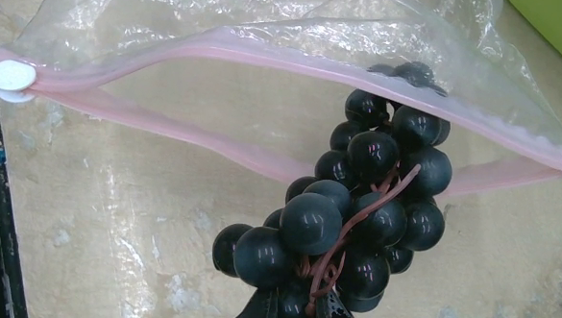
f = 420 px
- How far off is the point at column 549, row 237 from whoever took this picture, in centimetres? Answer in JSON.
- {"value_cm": 26.2}
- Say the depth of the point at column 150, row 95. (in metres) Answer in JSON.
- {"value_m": 0.249}
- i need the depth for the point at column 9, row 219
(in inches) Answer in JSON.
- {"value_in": 9.5}
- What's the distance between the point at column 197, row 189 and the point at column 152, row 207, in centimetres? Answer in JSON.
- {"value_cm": 2.8}
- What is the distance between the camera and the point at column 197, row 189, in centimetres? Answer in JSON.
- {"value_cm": 24.9}
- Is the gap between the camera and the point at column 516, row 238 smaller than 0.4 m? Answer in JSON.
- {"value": true}
